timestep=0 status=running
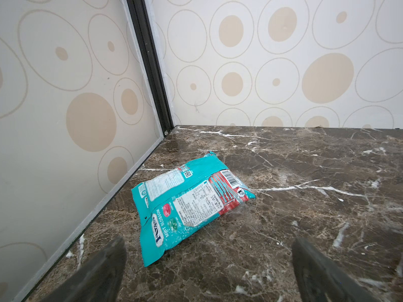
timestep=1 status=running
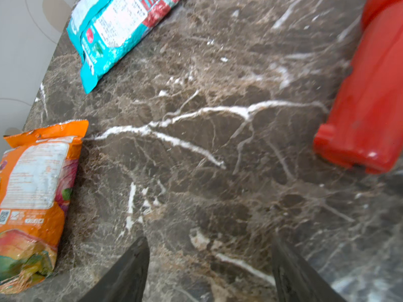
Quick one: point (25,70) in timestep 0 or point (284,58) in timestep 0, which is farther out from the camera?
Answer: point (284,58) in timestep 0
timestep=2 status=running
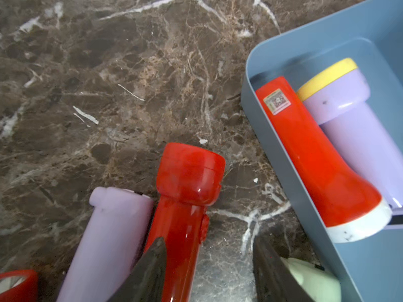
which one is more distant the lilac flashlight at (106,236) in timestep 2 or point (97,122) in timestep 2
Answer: point (97,122) in timestep 2
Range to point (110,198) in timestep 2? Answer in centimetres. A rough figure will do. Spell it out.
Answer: eleven centimetres
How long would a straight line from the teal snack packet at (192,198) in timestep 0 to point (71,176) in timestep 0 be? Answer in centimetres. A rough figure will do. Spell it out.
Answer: twenty-two centimetres
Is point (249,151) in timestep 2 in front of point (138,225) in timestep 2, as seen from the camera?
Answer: no
